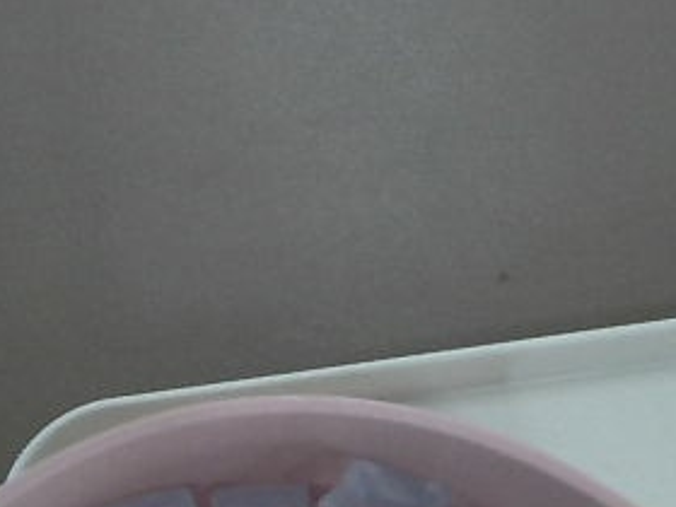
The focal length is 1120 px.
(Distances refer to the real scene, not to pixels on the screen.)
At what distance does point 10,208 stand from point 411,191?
4.81 inches

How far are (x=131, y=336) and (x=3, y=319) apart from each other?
3.9 cm

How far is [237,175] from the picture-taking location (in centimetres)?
34.0

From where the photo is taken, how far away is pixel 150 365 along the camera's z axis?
0.319 meters

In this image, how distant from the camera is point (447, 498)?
239mm

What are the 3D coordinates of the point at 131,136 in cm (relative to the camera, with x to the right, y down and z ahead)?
(-6.4, -3.7, 34.3)

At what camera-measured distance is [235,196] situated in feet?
1.107

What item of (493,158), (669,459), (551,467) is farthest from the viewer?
(493,158)

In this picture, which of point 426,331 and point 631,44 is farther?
point 631,44

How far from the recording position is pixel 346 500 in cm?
23.7

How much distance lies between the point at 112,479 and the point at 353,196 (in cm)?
13.5

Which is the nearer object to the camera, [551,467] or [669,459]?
[551,467]

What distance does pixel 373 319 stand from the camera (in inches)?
12.83

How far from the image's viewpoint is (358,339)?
12.75 inches

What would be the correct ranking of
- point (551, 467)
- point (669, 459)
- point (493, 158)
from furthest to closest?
1. point (493, 158)
2. point (669, 459)
3. point (551, 467)

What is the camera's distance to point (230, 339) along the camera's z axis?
323 millimetres

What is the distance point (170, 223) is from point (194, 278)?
1.9cm

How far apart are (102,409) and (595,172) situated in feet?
0.525

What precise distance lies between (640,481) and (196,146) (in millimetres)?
158

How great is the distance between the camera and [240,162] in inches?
13.43

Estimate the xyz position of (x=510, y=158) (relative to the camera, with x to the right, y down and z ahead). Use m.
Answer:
(0.051, -0.029, 0.344)

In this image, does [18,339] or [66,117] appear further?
[66,117]

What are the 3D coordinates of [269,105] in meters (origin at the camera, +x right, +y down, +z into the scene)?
(-0.021, -0.046, 0.348)
